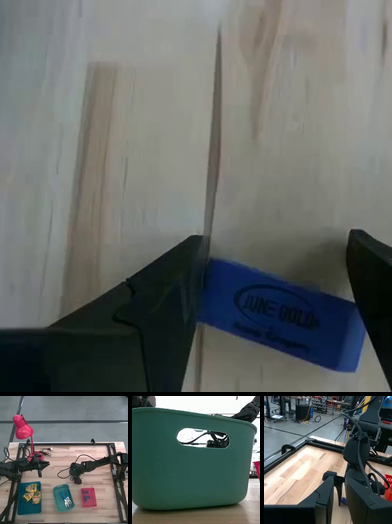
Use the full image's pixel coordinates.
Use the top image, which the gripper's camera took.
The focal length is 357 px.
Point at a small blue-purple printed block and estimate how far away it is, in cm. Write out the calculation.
Position in the image: (280, 312)
Endpoints: (204, 288), (363, 343)
Size in the image = sqrt((363 - 204)^2 + (343 - 288)^2) = 168 px
Physical size: about 4.5 cm
Distance from the camera = focal length * physical size / size in the image = 357 * 4.5 / 168 = 9.6 cm
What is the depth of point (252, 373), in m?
0.10
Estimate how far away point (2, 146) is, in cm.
10.7
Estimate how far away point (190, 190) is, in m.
0.10
